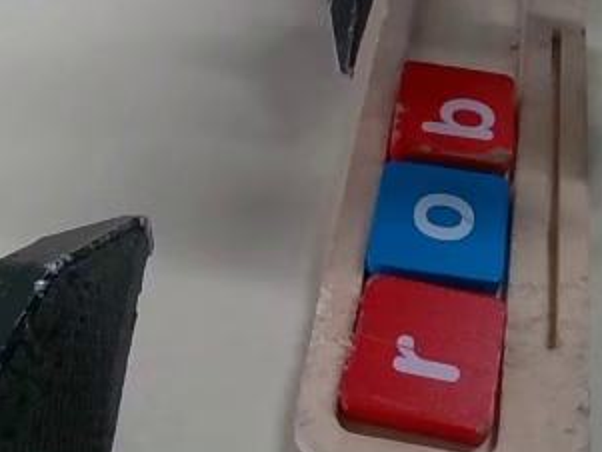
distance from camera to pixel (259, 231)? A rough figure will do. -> 19 centimetres
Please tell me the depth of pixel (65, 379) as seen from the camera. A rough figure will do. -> 8 centimetres
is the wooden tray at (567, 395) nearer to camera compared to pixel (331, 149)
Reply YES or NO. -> YES
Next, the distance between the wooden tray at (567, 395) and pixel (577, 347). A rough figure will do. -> 1 centimetre
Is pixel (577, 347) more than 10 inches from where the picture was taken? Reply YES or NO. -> NO
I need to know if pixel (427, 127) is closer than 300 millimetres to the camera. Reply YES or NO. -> YES
